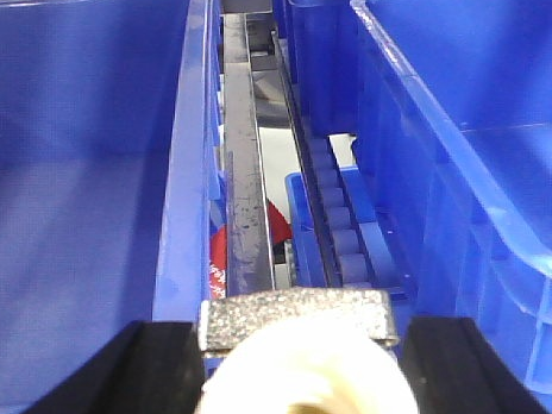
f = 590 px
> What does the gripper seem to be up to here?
Holding a metallic block near blue bins
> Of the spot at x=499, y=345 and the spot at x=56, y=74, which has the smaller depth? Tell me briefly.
I'd say the spot at x=499, y=345.
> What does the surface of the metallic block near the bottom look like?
Speckled and grainy grey
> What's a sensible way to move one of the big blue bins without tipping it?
Keep it level, hold both sides
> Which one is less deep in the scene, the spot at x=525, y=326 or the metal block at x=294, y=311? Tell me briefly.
I'd say the metal block at x=294, y=311.
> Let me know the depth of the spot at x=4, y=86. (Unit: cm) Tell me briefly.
Its depth is about 58.8 centimetres.
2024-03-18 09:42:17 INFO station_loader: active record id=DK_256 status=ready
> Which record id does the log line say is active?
DK_256
